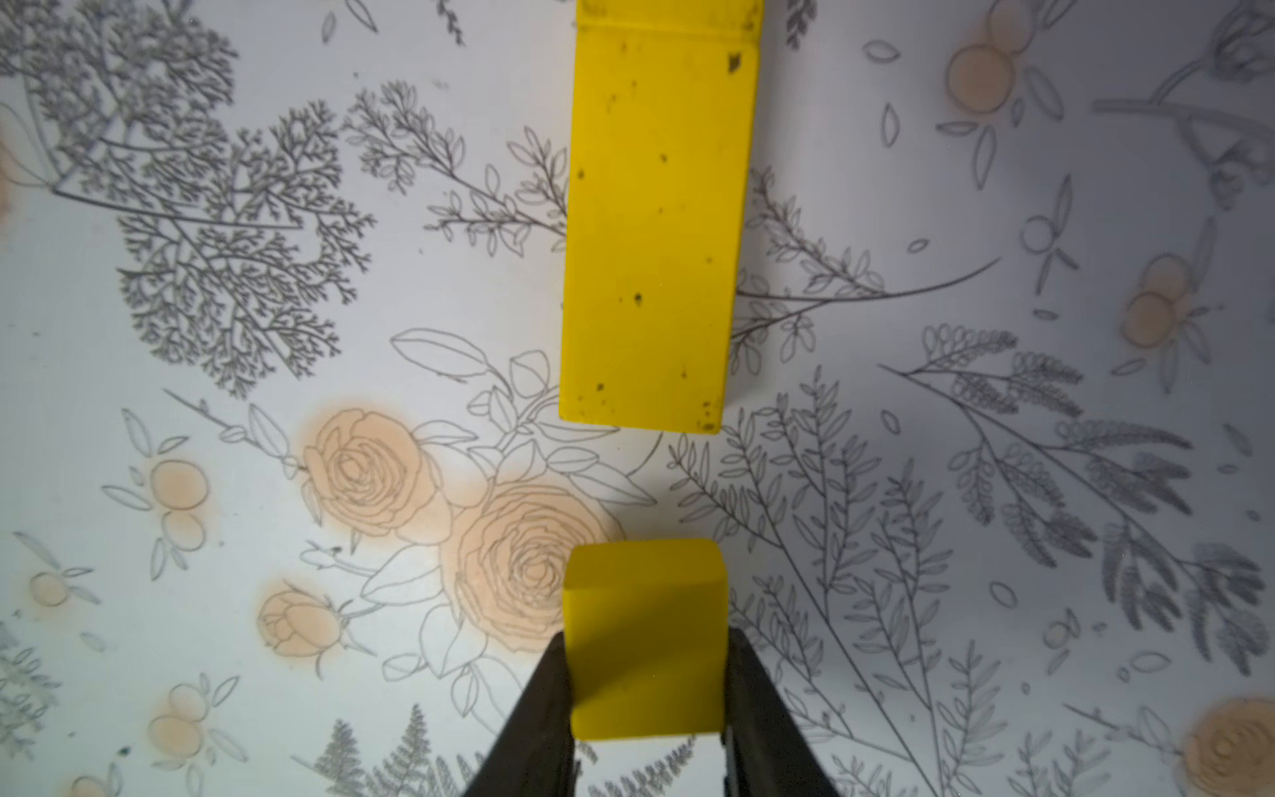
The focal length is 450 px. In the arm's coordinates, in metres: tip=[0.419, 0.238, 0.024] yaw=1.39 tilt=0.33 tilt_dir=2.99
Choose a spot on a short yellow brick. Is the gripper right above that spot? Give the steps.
Short yellow brick: pixel (645, 661)
Where the gripper would land: (646, 656)
Error right in the picture: about 0.001 m
Error up in the picture: about 0.007 m
Picture right, in the arm's axes = (cos(yaw), sin(yaw)) = (cos(1.39), sin(1.39)) = (0.180, 0.984)
Picture up, in the arm's axes = (-sin(yaw), cos(yaw)) = (-0.984, 0.180)
Move = error right * picture right + error up * picture up = 0.001 * (0.180, 0.984) + 0.007 * (-0.984, 0.180) = (-0.007, 0.002) m
New position = tip + move = (0.419, 0.238) + (-0.007, 0.002) = (0.412, 0.240) m
Length of the move = sqrt((-0.007)^2 + 0.002^2) = 0.007 m
Lined up (within 0.02 m)? 0.007 < 0.02, so yes
